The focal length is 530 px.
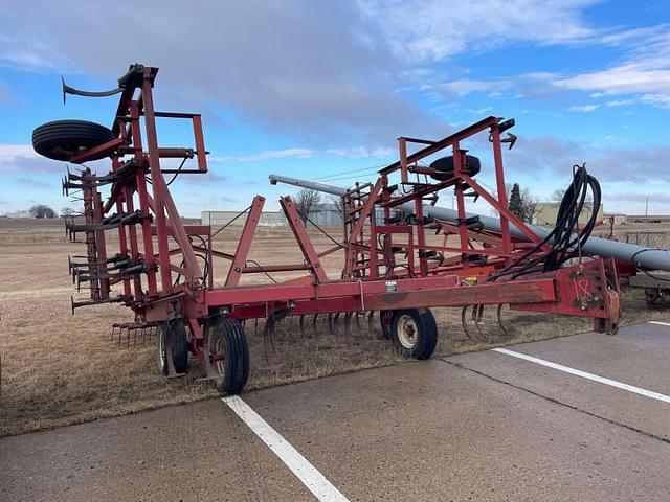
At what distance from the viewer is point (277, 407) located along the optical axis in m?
4.45

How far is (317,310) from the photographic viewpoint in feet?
18.2

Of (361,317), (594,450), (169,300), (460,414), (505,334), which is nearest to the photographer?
(594,450)

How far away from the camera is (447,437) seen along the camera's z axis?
372 centimetres

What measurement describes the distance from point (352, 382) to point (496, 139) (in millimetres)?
3737

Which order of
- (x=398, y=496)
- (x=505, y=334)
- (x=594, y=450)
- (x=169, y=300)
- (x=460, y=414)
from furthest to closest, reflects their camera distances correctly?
(x=505, y=334) → (x=169, y=300) → (x=460, y=414) → (x=594, y=450) → (x=398, y=496)

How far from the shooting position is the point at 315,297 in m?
4.98

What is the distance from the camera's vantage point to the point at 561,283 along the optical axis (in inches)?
156

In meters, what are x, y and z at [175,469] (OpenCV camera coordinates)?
(-1.00, 1.36, 3.33)

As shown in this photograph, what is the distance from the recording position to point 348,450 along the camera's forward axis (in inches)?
140

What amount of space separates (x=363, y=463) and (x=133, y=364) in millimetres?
3482

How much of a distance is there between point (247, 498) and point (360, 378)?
94.7 inches

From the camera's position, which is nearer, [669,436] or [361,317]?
[669,436]

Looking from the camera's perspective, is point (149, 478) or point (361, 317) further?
point (361, 317)

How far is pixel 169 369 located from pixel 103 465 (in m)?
1.83

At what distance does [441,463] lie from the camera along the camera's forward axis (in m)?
3.32

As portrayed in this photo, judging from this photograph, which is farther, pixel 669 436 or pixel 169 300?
pixel 169 300

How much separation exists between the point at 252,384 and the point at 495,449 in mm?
2373

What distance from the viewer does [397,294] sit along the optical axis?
516 cm

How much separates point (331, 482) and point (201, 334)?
229 centimetres

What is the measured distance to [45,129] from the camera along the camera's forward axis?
5645 mm

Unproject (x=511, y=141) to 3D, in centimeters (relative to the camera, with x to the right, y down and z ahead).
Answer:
(254, -157, 766)

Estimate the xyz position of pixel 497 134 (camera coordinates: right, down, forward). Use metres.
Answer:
(2.09, -1.50, 6.86)
